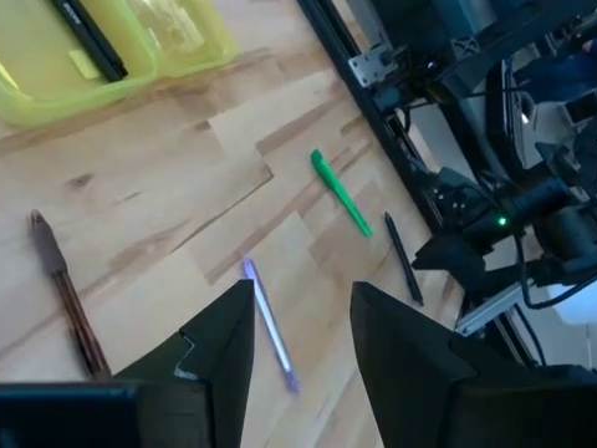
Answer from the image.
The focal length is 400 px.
In camera coordinates, point column 567, row 197 has a depth of 44.8 cm.
The depth of the brown pencil at column 66, row 286 is 25.5 cm.
In the depth comparison of the purple pen at column 270, row 326 and point column 224, row 364, the closer one is point column 224, row 364.
The brown pencil at column 66, row 286 and the purple pen at column 270, row 326 sit about 18.2 cm from each other.
The distance from the camera to point column 565, row 275 is 43.7 cm.
Measured from the camera, point column 194, row 95 is 40.1 cm away.
The distance between the lens and point column 407, row 67 is 61.7 cm.
Of point column 0, row 56 and point column 219, row 121, the one with the larger depth is point column 219, row 121.
